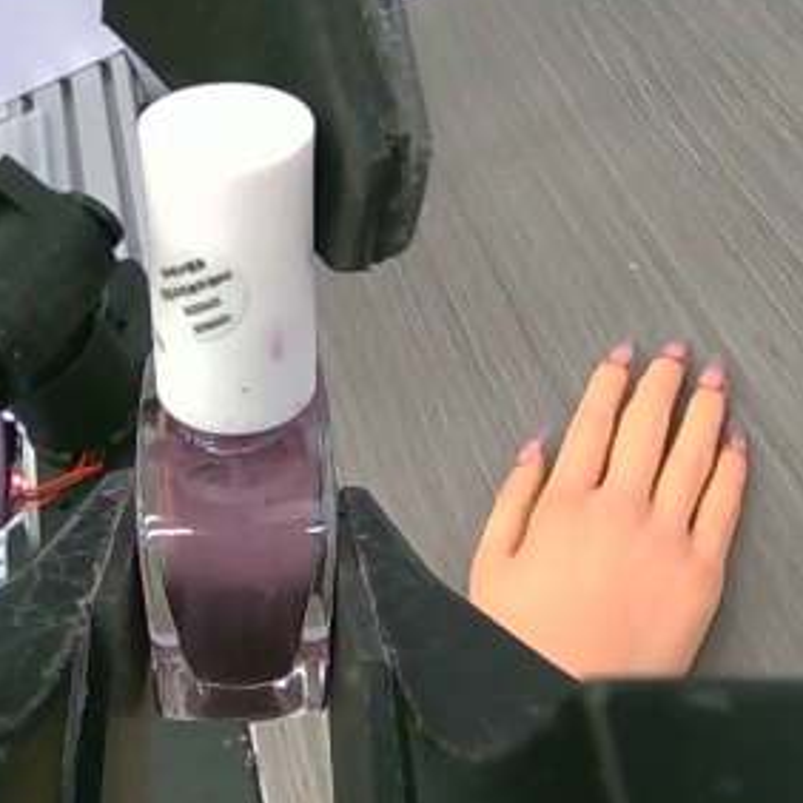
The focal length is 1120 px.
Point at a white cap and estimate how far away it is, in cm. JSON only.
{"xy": [223, 149], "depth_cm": 9.3}
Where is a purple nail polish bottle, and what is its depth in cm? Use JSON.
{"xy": [237, 474], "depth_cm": 10.9}
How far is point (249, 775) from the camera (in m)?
0.422
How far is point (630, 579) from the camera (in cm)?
38.1
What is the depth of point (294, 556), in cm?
10.9
